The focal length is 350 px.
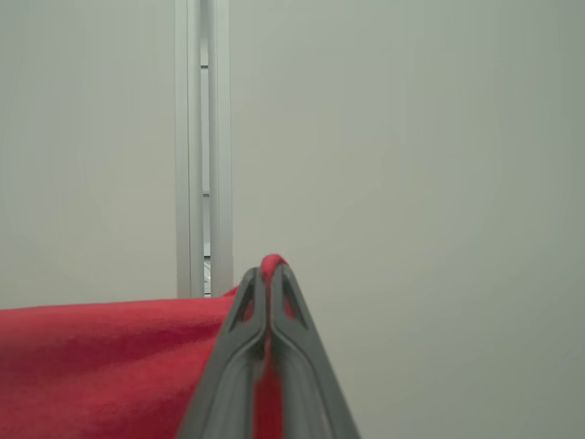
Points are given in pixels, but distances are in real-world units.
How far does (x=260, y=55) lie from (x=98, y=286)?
1.290 feet

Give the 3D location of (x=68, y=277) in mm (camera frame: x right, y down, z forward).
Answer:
(-306, 81, 456)

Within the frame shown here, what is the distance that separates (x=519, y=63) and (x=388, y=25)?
195 millimetres

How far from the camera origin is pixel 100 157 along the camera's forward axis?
1.537 feet

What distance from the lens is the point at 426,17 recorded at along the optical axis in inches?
19.93

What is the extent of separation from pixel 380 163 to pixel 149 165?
322 millimetres

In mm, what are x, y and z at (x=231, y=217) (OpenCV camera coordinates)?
(-84, -2, 481)

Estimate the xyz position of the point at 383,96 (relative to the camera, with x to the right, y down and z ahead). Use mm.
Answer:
(127, -172, 501)

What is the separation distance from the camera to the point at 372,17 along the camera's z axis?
502 millimetres

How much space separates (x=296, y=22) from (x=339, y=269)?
0.35 meters

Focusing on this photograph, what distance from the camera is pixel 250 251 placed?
1.569 feet

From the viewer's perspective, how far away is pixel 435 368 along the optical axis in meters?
0.48

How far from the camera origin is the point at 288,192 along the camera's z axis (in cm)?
48.7

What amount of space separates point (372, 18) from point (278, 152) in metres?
0.23

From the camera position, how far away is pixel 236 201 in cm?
48.3

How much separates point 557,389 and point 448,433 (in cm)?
15.7

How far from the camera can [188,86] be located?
48.2 cm

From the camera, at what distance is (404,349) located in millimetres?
477
